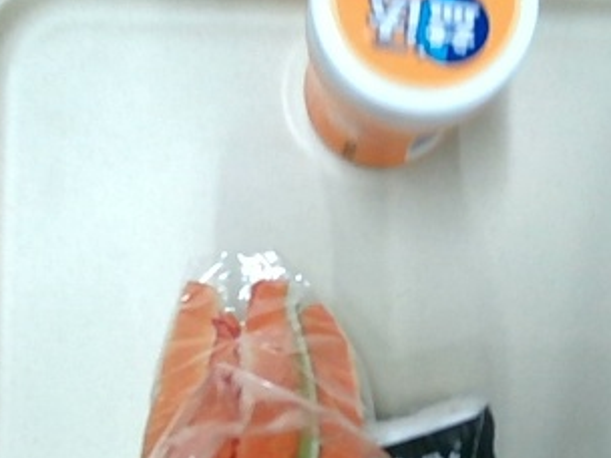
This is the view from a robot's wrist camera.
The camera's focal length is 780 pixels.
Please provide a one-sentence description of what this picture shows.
A pale tray holds an orange and white container, some orange items wrapped in clear plastic, and a partly visible black and white object.
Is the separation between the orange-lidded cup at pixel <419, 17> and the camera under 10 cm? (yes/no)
No
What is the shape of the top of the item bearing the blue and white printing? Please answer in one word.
Round
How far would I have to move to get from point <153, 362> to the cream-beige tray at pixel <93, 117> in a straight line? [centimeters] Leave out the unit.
8
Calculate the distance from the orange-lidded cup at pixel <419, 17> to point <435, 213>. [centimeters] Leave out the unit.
9
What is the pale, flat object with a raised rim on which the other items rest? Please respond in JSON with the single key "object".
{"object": "tray"}
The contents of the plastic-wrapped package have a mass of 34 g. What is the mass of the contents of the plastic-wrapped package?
The contents of the plastic-wrapped package have a mass of 34 g.
